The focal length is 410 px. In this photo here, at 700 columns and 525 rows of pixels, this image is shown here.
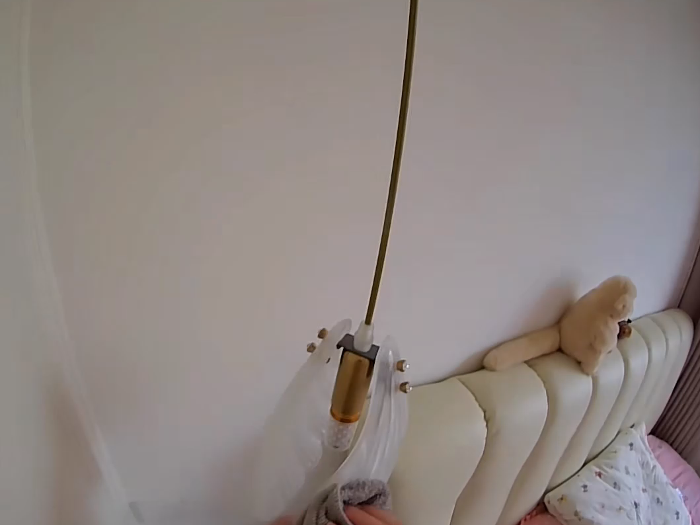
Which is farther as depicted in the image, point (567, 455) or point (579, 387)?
point (567, 455)

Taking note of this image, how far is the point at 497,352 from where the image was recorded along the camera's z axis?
2.481 feet

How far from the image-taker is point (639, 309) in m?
1.095

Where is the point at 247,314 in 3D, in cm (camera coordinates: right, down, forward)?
(-14.6, 7.4, 56.8)

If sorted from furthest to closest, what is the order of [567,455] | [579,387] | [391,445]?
[567,455] → [579,387] → [391,445]

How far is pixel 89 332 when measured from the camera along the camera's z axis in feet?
1.509

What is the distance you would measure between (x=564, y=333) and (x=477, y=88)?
0.522 meters

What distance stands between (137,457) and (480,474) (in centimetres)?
63.8

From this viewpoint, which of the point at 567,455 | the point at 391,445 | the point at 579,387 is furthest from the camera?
the point at 567,455

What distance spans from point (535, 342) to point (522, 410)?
0.531ft

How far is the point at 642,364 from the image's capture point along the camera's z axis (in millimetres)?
943

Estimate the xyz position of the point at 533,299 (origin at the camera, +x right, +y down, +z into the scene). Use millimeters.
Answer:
(385, 63, 789)

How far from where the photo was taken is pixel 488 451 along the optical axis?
0.669 meters

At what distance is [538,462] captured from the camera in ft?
2.574

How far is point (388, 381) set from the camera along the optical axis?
0.999 ft

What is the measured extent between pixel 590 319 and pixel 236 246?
27.69 inches

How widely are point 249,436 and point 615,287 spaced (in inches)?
31.00

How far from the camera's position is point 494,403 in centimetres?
67.8

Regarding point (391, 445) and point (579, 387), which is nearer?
point (391, 445)

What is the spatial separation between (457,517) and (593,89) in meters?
0.995

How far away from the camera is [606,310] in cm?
72.6

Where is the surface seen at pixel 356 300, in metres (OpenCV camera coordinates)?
(0.010, 0.059, 0.634)
